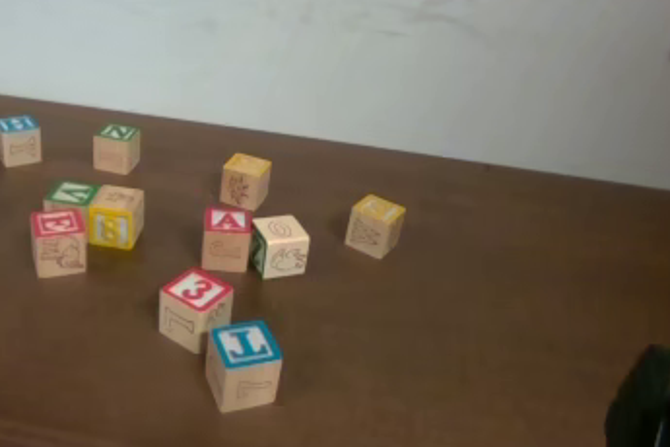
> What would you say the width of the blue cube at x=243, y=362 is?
About 1.5 in.
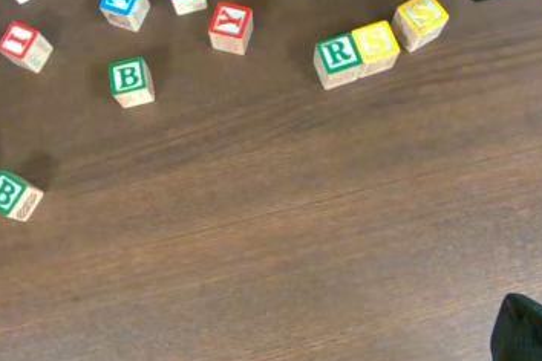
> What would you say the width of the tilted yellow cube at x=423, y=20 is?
About 1.4 in.
